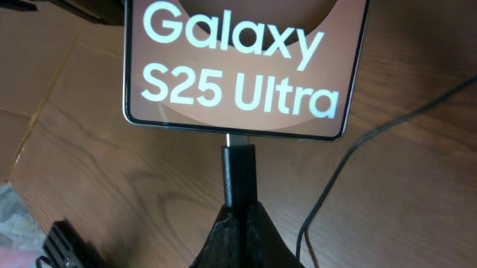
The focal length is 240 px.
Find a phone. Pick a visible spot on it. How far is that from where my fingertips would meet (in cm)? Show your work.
Where the fingertips would meet: pixel (235, 221), depth ≈ 9.5 cm
Phone: pixel (241, 66), depth ≈ 7.7 cm
Forward = object depth - fingertip depth = 7.7 - 9.5 = -1.8 cm
Right of the fingertips ≈ 0.2 cm
Down from the fingertips ≈ -5.6 cm
Straight-line distance = √(forward² + right² + down²) = √((-1.8)² + 0.2² + (-5.6)²) = 5.9 cm
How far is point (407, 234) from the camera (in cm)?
24.2
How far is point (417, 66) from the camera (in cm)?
27.6
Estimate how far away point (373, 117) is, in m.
0.285
